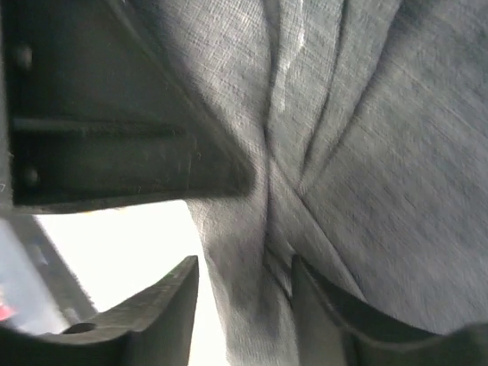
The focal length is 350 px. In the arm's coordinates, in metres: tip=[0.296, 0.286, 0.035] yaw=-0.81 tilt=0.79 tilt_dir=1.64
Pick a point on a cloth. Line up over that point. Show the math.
Cloth: at (377, 115)
Going straight down, the gripper lands at: (262, 252)
Error right in the image ≈ 0.042 m
Error up in the image ≈ 0.062 m
Image right, in the arm's axes = (cos(yaw), sin(yaw)) = (cos(-0.81), sin(-0.81)) = (0.689, -0.724)
Image up, in the arm's axes = (-sin(yaw), cos(yaw)) = (0.724, 0.689)
Move = error right × image right + error up × image up = 0.042 × (0.689, -0.724) + 0.062 × (0.724, 0.689) = (0.074, 0.012) m
Goal = tip + move = (0.296, 0.286) + (0.074, 0.012) = (0.370, 0.298) m
Distance to move = √(0.074² + 0.012²) = 0.075 m
Lined up already (within 0.02 m)? 0.075 ≥ 0.02, so no
